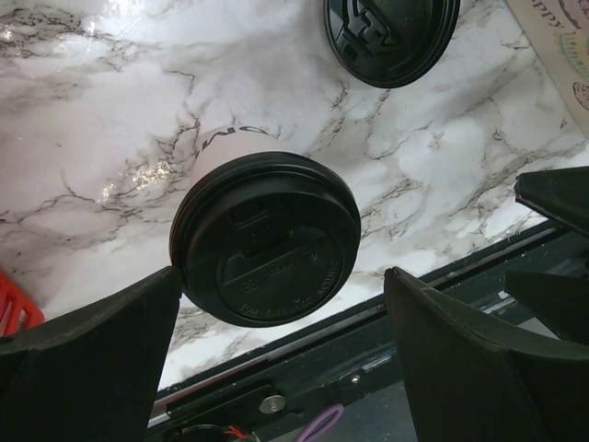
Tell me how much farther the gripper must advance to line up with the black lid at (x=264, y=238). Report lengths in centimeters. 1.1 centimeters along the approach axis.
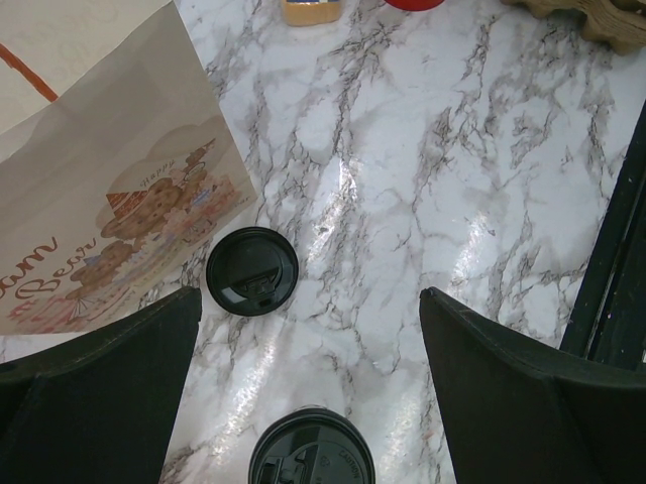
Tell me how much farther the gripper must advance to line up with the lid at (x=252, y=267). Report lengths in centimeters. 16.4 centimeters along the approach axis.
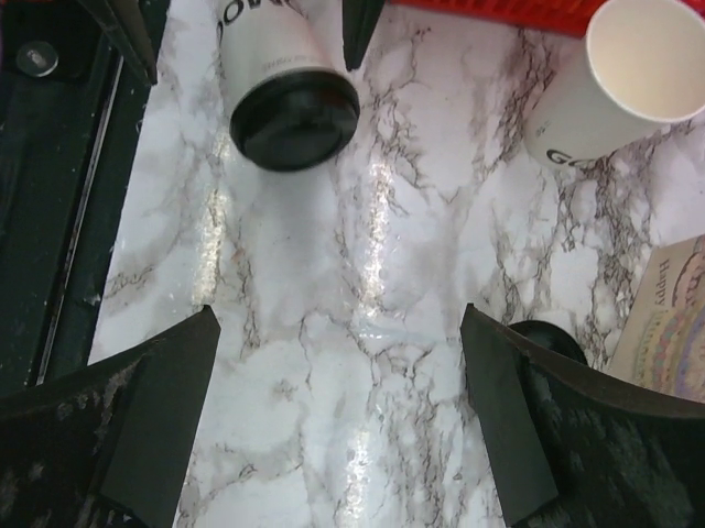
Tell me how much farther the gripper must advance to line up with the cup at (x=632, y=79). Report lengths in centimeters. 22.2 centimeters along the approach axis.
